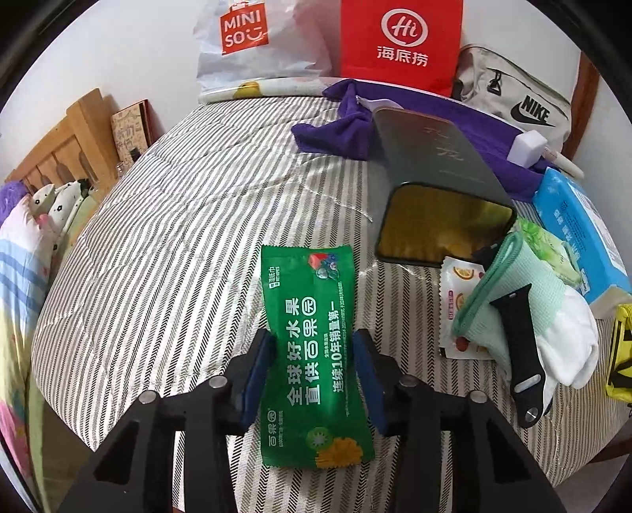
**Question:** The spot at pixel (168, 193) — depth, in millimetres? Say it as you would aloud.
**Answer:** two hundred two millimetres

**Question:** Relative to the camera, is the striped bedcover @ (177, 237) nearer than the green wipes packet @ (311, 355)? Return a boolean.
**Answer:** false

**Question:** Quick one: depth of the dark box @ (435, 221), in millimetres? Say it as you would aloud.
**Answer:** one hundred sixteen millimetres

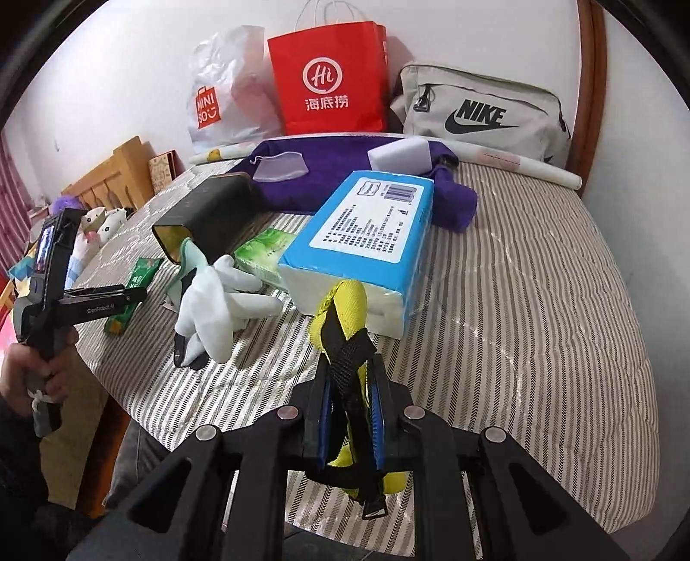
**Question:** The blue tissue pack @ (367, 233) — depth, in millimetres? Say it as you would aloud.
**Answer:** one hundred eighty-seven millimetres

**Question:** Relative to the camera, is the spot at pixel (182, 134) nearer than the spot at pixel (192, 399)? Return a boolean.
**Answer:** false

**Question:** Quick one: depth of the spot at pixel (418, 140), in millimetres? Say it as you would aloud.
**Answer:** three hundred three millimetres

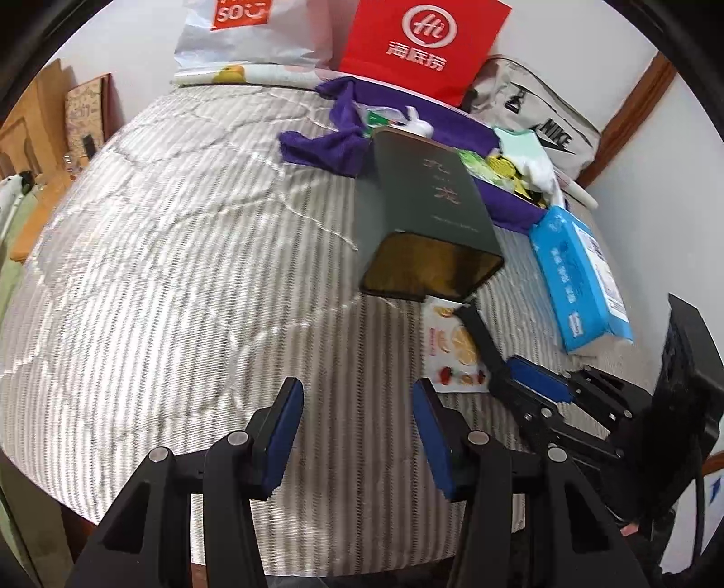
**Question:** The strap @ (480, 335) — depth, in millimetres? Say it as you would aloud.
**Answer:** one hundred eighty-six millimetres

**Question:** Relative to the camera, is the spot at pixel (292, 242) nearer than the spot at pixel (154, 322)? Return a boolean.
**Answer:** false

**Question:** Quick one: depth of the spot at pixel (584, 352), in millimetres? Say it as you would aloud.
**Answer:** two hundred nine millimetres

